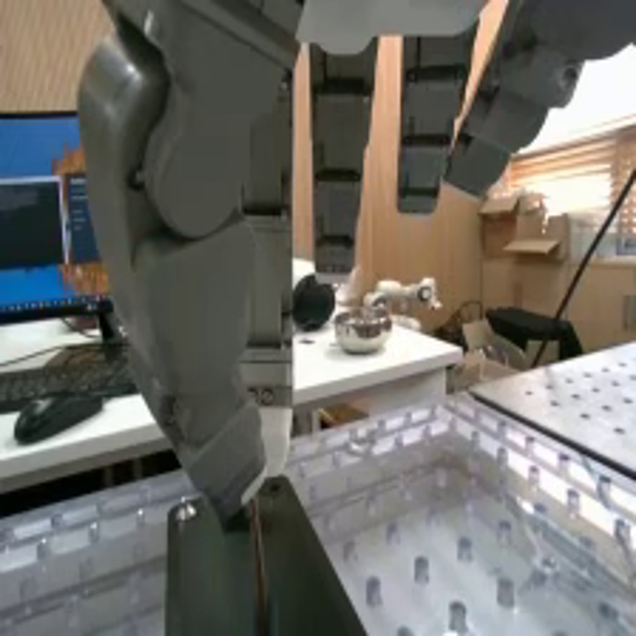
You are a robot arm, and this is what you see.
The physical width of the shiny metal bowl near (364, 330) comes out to 10.3 centimeters.
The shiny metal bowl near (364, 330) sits 72.8 centimeters from the camera.
